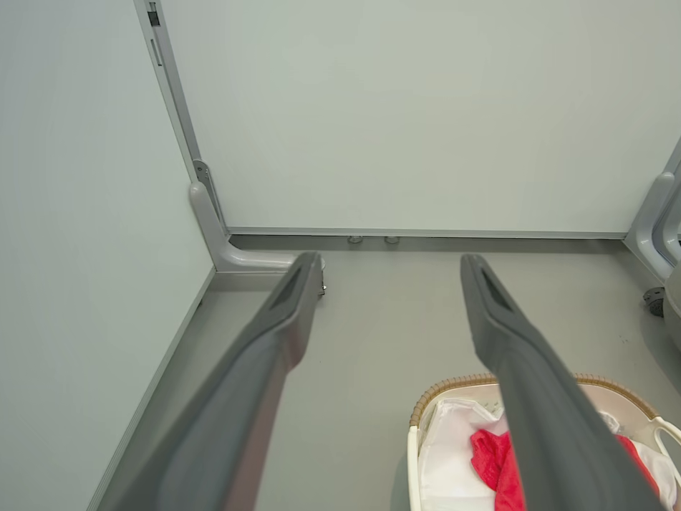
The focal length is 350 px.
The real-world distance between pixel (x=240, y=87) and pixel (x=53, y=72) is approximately 31.4 centimeters.
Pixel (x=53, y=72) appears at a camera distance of 34.1 centimeters.
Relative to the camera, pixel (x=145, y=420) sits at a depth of 56.7 centimeters.
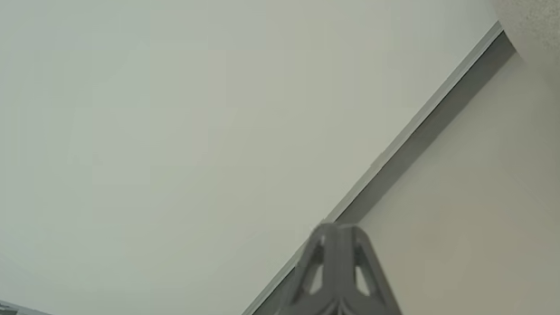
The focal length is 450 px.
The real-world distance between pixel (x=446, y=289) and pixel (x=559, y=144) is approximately 25.2 centimeters.
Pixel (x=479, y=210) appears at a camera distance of 62.6 centimeters.
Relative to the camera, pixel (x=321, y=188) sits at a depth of 79.5 centimeters.
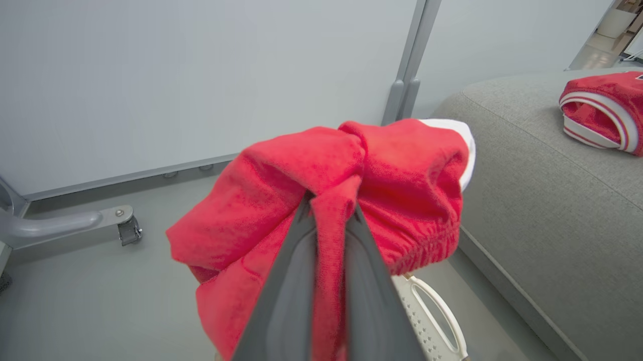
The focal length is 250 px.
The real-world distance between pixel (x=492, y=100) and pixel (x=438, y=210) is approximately 45.6 centimeters.
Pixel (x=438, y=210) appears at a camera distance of 10.3 centimeters.
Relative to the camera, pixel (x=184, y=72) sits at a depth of 47.6 centimeters.
